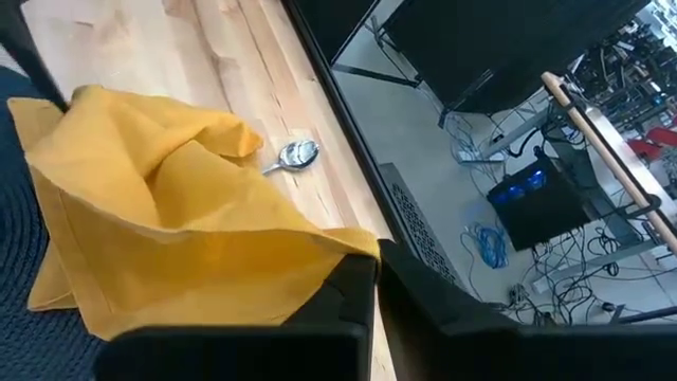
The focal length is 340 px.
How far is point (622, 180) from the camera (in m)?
1.808
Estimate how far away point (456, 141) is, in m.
2.701
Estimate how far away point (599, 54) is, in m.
2.243
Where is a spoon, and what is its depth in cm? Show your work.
Location: (299, 152)
Edges: (289, 144), (291, 171)
Size in pixels = sqrt((291 - 289)**2 + (171 - 144)**2) = 27 px
Real size ~ 3.6 cm
Distance from the camera = focal length * real size / size in pixels = 340 * 3.6 / 27 = 45.3 cm
